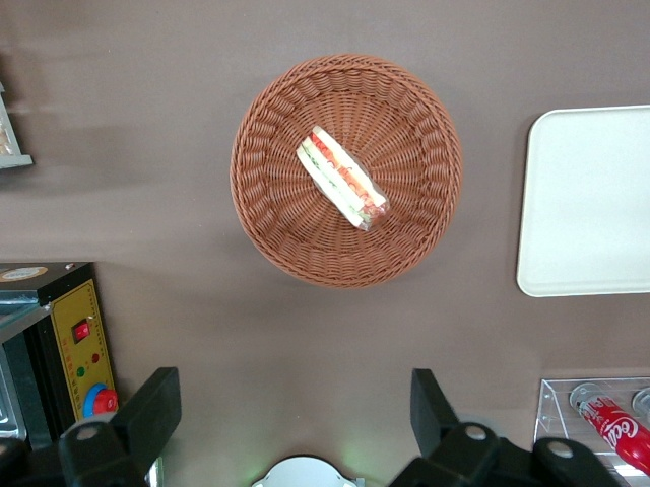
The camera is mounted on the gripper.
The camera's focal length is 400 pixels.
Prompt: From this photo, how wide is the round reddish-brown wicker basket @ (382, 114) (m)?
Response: 0.290 metres

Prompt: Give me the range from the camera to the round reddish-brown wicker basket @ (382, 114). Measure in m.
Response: 0.514 metres

